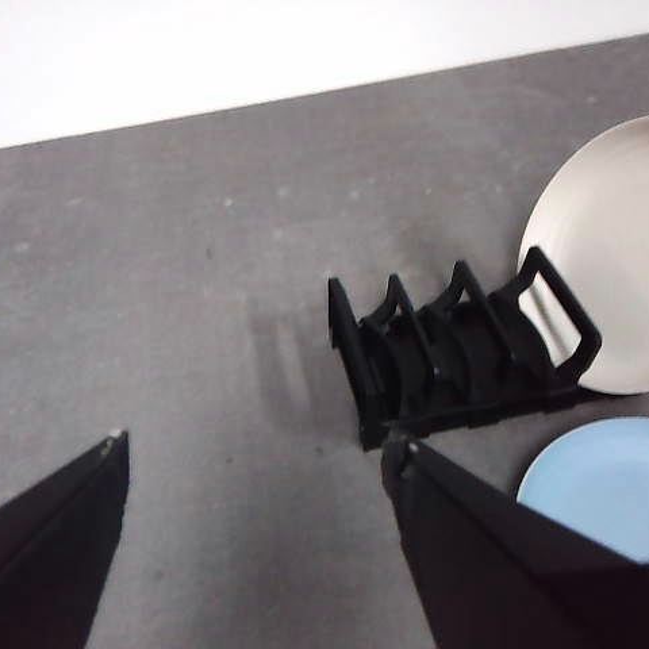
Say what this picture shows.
It shows a gripper's view of a black rack and two round plates, one off-white and one light blue, on a grey surface.

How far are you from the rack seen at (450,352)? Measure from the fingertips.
Close to 414mm.

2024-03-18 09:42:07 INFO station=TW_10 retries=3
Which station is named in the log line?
The station in the log line is TW_10.

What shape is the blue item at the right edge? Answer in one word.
Round

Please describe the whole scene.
A black slotted rack sits on a grey surface, with a pale off-white plate and a light blue plate beside it at the right edge. Two dark gripper fingers reach in from the bottom of the view. The area beyond the surface at the top is bright white.

